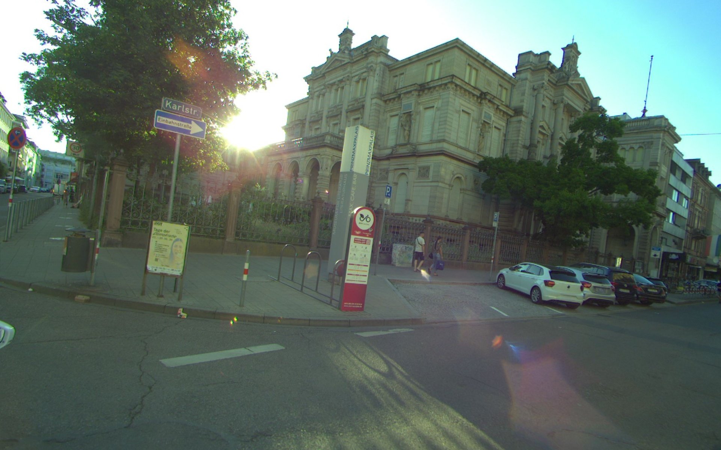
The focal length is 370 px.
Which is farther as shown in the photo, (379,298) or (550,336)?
(379,298)

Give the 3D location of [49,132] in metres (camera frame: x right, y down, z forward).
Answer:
(-27.78, -8.73, 32.90)

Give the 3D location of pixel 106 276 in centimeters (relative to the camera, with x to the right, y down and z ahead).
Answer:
(-532, 82, 770)

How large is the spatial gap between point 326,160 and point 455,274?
56.0ft

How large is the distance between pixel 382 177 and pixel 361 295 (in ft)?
88.7

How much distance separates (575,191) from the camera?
2555cm

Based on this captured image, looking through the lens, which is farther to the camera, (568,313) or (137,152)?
(568,313)

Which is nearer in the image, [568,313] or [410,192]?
[568,313]

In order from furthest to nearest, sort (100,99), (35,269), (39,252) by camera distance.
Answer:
(100,99)
(39,252)
(35,269)

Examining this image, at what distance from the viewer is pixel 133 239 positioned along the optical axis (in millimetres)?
11056

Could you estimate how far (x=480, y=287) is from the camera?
16180 millimetres

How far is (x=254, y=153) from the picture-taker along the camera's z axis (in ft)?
192

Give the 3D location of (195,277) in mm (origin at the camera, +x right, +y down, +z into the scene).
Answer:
(-3976, 973, 8833)

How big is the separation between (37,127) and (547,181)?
41993 millimetres

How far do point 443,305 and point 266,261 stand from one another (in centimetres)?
630

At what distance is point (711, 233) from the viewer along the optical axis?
6165 centimetres

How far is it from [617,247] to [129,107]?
56406 mm

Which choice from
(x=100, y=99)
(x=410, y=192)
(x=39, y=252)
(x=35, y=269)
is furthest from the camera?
(x=410, y=192)

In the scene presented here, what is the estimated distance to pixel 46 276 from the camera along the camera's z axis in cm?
724

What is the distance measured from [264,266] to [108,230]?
4597 mm

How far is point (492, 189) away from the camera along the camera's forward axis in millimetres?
29233

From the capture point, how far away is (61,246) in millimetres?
10685

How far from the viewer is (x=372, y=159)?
10.5 m
